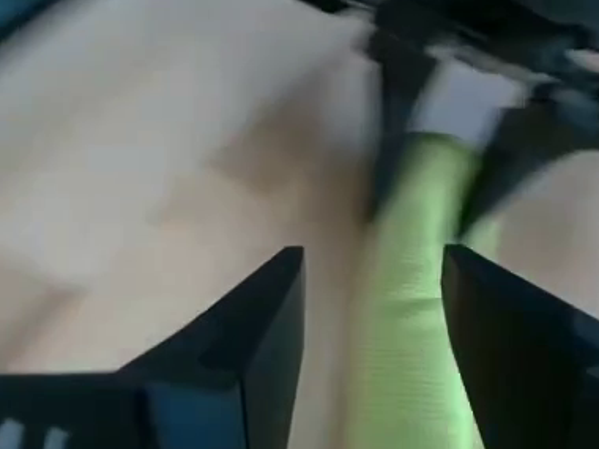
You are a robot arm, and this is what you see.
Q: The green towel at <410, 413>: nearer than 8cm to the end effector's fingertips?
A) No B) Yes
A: A
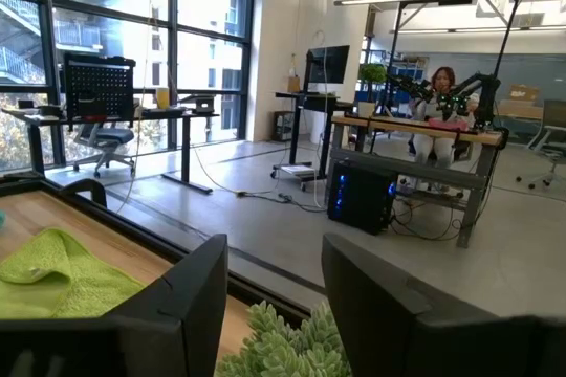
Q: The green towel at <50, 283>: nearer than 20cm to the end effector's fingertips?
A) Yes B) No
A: B
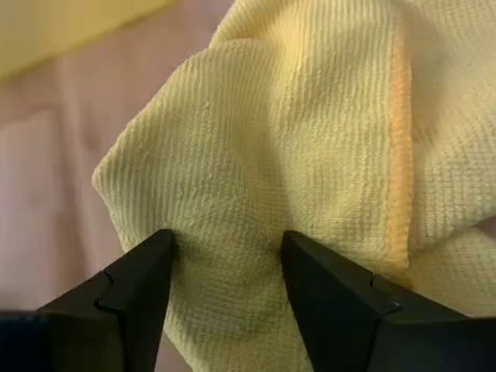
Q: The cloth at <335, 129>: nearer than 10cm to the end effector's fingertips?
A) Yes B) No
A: A
